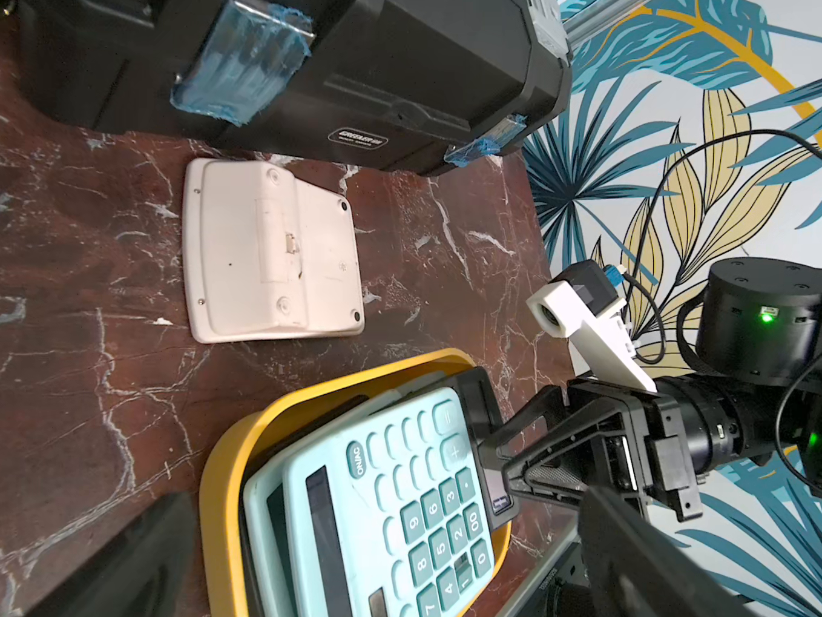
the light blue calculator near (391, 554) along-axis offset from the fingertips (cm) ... 7.2
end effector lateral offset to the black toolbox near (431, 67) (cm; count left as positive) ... -3.0
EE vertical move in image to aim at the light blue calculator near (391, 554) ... down
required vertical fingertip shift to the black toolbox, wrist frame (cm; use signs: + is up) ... +8.2
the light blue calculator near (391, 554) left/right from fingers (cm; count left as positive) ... -0.4
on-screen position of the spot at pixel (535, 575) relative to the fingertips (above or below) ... below
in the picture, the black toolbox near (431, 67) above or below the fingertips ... above
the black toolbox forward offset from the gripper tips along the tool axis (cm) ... 22.9
